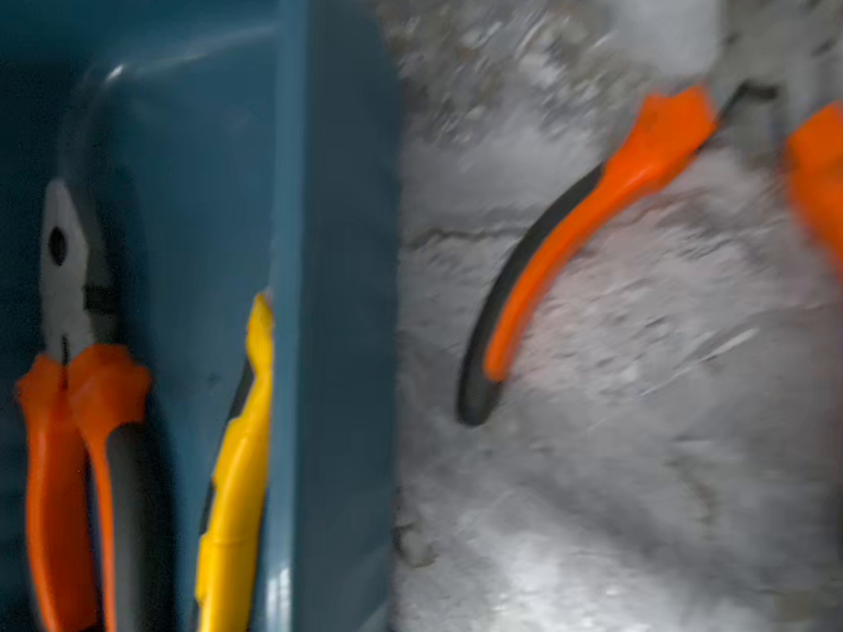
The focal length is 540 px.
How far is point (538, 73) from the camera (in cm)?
14.9
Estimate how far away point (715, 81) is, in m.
0.13
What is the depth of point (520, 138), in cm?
15.0
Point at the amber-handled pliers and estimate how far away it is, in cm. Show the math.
Location: (85, 383)
Edge pixels: (27, 440), (145, 428)
Size in the image = √((145 − 27)² + (440 − 428)²) = 119 px
Actual size ≈ 4.2 cm
Depth = focal length × actual size / size in the image = 540 × 4.2 / 119 = 19.1 cm
